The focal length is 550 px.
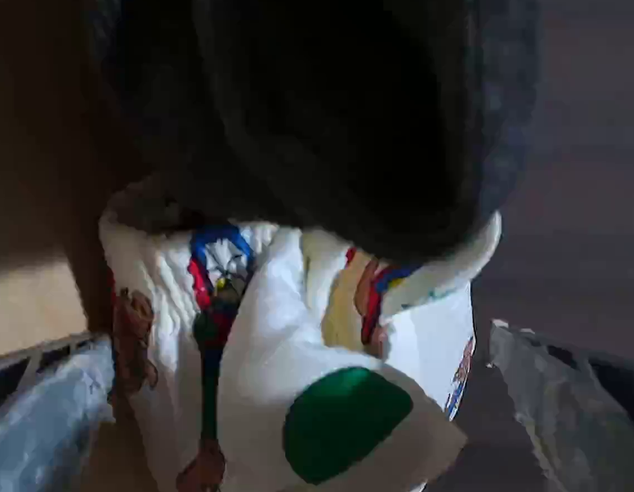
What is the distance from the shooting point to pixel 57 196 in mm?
106

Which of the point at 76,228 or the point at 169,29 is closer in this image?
the point at 169,29

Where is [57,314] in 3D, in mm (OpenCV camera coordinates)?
(-53, 14, 108)

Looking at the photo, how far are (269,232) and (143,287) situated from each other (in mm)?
27

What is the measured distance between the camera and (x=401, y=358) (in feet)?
0.43

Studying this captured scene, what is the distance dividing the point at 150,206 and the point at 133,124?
0.121 feet

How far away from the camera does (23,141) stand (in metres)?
0.10

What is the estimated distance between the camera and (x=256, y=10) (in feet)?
0.20

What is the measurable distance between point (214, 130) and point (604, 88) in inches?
34.99

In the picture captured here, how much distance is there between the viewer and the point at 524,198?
88.5cm

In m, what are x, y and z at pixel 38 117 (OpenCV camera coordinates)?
(-0.054, -0.024, 0.099)

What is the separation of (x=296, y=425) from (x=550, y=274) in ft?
2.95

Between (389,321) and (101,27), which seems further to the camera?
(389,321)

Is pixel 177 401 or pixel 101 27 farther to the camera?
pixel 177 401

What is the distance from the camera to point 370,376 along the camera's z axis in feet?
0.34

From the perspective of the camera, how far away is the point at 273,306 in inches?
4.11

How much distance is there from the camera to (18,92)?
0.10 metres

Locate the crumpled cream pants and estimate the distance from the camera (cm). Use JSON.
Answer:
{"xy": [296, 408], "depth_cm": 9.8}
